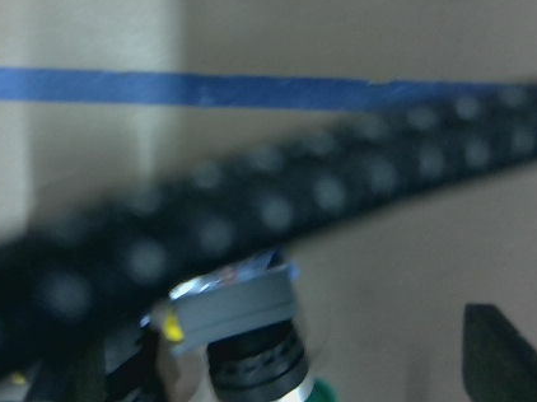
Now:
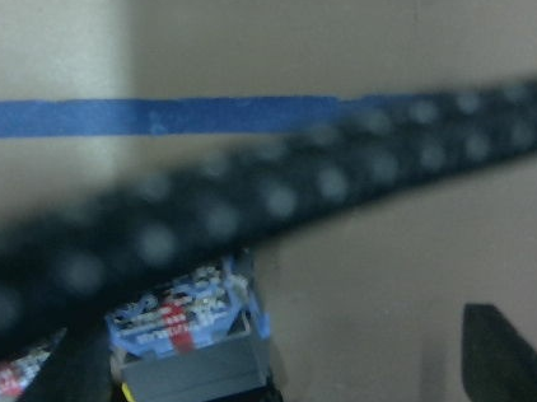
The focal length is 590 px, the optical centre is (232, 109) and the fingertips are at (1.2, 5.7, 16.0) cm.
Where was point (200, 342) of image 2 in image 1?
[243, 276]
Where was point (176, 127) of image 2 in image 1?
[222, 101]
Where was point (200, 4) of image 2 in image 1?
out of view
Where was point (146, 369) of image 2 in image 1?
[196, 300]
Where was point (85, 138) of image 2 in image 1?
[144, 105]
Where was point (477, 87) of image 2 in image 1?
[490, 85]
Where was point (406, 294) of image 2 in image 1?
[420, 267]
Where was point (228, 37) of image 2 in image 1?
[273, 22]
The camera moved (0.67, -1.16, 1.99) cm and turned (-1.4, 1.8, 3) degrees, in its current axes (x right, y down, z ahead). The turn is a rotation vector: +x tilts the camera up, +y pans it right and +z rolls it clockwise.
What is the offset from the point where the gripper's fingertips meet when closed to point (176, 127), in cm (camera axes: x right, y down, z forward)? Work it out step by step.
In image 1: (222, 101)
Lens distortion: small
Without the rotation = (222, 101) rotated by (1.4, -1.8, -3) degrees = (203, 88)
Shift in y = 88 − 127 = -39 px
Pixels from centre = 88 − 109 = -21 px
Depth = (focal length × move down − pixels from centre × move ahead) ÷ shift = (590 × (-1.16) − (-21) × 1.99) ÷ (-39) = (-684.4 − (-41.79)) ÷ (-39) = -642.61 ÷ (-39) = 16.5 cm
Right of the camera = (x − centre x) × depth ÷ focal length = (176 − 232) × 16.5 ÷ 590 = -1.6 cm
Down from the camera = (y − centre y) × depth ÷ focal length = (127 − 109) × 16.5 ÷ 590 = 0.5 cm
From the fingertips = (right, down, depth) − fingertips = (-1.6, 0.5, 16.5) − (1.2, 5.7, 16.0) = (-2.8, -5.2, 0.5) cm
Would the fingertips close on that exact spot? no
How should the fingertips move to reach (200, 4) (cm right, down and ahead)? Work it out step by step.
In image 1: out of view, so can't triangulate
Depth ≈ 15.3 cm
Right of the camera = (x − centre x) × depth ÷ focal length = (200 − 232) × 15.3 ÷ 590 = -0.8 cm
Down from the camera = (y − centre y) × depth ÷ focal length = (4 − 109) × 15.3 ÷ 590 = -2.7 cm
From the fingertips = (right, down, depth) − fingertips = (-0.8, -2.7, 15.3) − (1.2, 5.7, 16.0) = (-2.0, -8.4, -0.7) cm
Would the fingertips close on that exact spot? no
